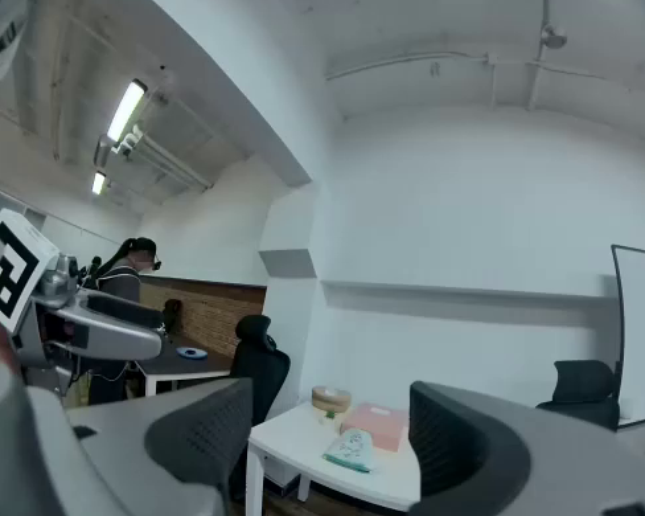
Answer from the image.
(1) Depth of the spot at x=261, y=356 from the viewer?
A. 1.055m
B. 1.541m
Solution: A.
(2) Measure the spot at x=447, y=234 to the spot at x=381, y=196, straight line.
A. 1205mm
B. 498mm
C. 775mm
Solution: B.
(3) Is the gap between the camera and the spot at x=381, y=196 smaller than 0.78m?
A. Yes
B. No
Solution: B.
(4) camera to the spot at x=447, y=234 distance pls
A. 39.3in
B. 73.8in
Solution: A.
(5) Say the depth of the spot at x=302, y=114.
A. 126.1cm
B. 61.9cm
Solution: A.
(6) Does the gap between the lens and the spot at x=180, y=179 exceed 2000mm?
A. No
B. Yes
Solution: B.
